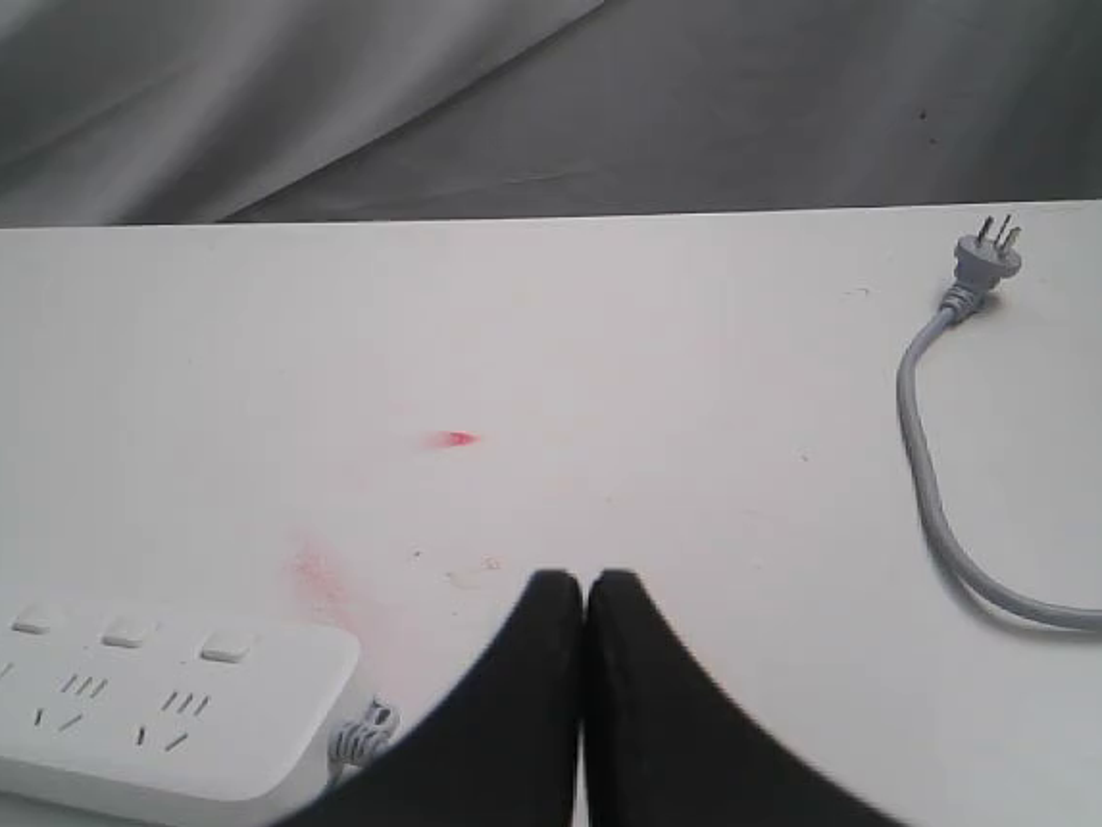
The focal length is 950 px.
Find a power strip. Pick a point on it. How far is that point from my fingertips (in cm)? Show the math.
Where the fingertips would meet: pixel (583, 688), depth ≈ 12.0 cm
Power strip: pixel (135, 712), depth ≈ 31.5 cm
Ahead = object depth − fingertip depth = 31.5 − 12.0 = 19.5 cm
Right of the fingertips ≈ -14.5 cm
Down from the fingertips ≈ 6.2 cm
Distance = √(ahead² + right² + down²) = √(19.5² + (-14.5)² + 6.2²) = 25.1 cm
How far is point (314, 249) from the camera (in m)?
0.73
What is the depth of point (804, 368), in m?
0.50
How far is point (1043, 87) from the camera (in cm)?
110.1
